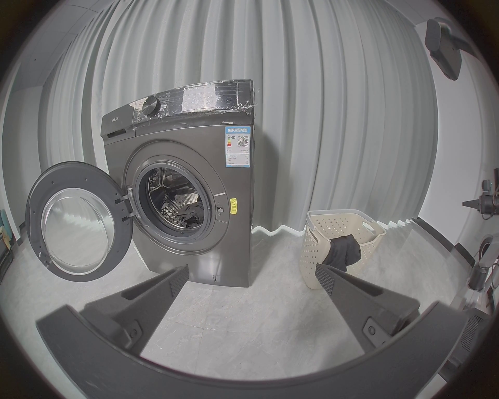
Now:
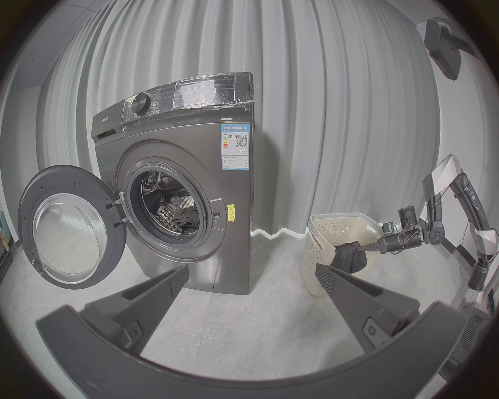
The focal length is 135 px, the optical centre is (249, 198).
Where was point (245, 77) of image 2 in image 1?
[247, 84]
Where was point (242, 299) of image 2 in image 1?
[242, 291]
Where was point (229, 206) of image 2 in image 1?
[232, 200]
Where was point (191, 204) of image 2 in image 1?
[194, 201]
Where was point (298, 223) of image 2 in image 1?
[297, 220]
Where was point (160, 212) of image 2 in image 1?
[164, 208]
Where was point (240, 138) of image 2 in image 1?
[242, 138]
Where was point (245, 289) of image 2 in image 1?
[246, 282]
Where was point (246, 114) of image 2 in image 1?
[247, 117]
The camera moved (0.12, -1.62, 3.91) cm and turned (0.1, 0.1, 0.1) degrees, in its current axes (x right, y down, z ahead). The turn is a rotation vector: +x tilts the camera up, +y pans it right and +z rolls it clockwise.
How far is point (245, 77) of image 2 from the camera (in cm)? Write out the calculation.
Same point in image 1: (247, 84)
Lens distortion: too large to triangulate
Depth by eye ~ 24.2 cm
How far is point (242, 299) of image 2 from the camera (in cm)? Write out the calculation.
Same point in image 1: (242, 291)
Lens distortion: too large to triangulate
Depth by eye ~ 57.0 cm
